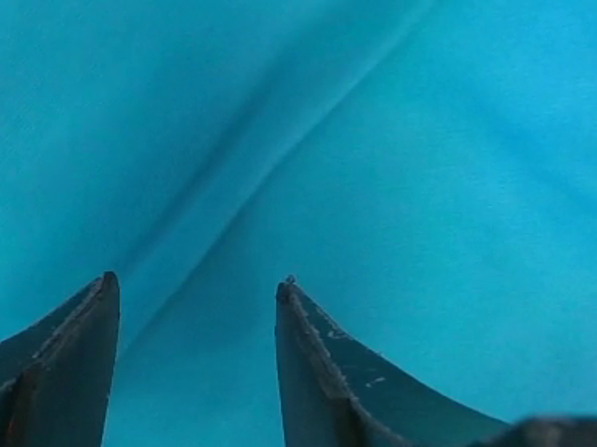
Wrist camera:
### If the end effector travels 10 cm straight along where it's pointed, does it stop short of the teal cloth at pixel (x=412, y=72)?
Nope

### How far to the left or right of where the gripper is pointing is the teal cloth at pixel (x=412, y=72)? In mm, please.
right 61

